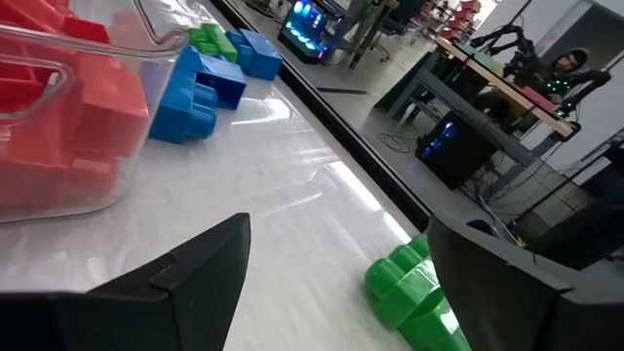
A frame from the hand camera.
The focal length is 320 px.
**Question:** If the rule is 'grab the green block at (409, 284) unless it is closer to the camera than the red blocks at (58, 128)', should the green block at (409, 284) be grabbed?
**Answer:** yes

**Question:** If the image were spun a whole turn in its own plane, would the green block at (409, 284) lie to the right or left of the red blocks at (58, 128)?
**Answer:** right

**Question:** If the gripper always grabs whichever remaining object is closest to the camera, would it grab the red blocks at (58, 128) later than the green block at (409, 284)?
**Answer:** no

**Question:** Reading the scene right to left like a line of text, which comes first, the red blocks at (58, 128) or the green block at (409, 284)?
**Answer:** the green block

**Question:** If the image is revealed gradually from the bottom up, which of the green block at (409, 284) or the red blocks at (58, 128) appears last?
**Answer:** the red blocks

